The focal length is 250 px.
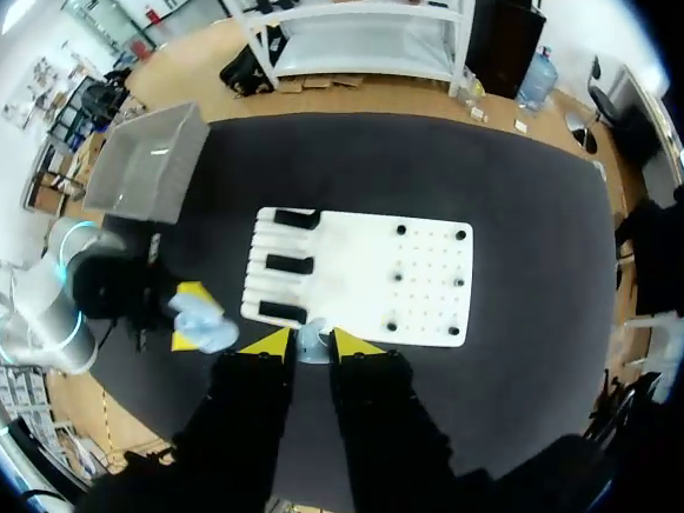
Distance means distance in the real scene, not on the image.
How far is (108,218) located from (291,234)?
518 mm

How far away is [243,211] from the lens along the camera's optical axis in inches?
13.88

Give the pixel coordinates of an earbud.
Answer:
(309, 339)

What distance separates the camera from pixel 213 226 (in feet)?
1.167

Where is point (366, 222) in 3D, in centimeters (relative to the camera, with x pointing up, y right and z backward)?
(4.3, 3.2, -32.0)

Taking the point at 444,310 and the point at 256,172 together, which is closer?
the point at 444,310

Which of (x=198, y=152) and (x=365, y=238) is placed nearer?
(x=365, y=238)

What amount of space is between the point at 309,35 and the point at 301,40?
0.073 m

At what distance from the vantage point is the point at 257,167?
36.4 cm

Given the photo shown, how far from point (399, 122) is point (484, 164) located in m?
0.148

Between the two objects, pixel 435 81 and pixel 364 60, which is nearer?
pixel 364 60

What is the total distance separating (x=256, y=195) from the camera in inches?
13.95

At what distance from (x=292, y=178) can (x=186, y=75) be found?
8.198ft

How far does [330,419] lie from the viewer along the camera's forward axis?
0.937 feet

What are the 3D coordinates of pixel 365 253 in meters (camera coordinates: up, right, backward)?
(0.004, 0.030, -0.313)

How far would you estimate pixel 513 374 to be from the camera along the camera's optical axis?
0.262m

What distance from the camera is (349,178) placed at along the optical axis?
339 millimetres

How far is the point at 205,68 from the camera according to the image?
1556 millimetres
